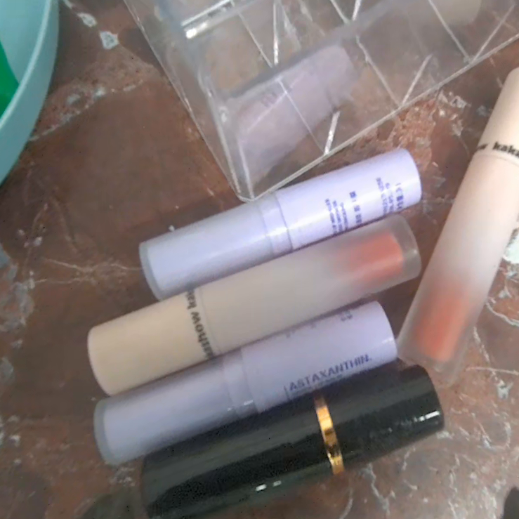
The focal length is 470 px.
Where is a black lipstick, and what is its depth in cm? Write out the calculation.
Pixel: (293, 450)
Edge pixels: (143, 501), (436, 392)
Apparent size = √((436 − 143)² + (501 − 392)²) = 313 px
Real size ≈ 7.9 cm
Distance = focal length × real size / apparent size = 470 × 7.9 / 313 = 11.9 cm
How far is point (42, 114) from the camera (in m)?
0.147
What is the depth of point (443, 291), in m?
0.133
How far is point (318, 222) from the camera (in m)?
0.132
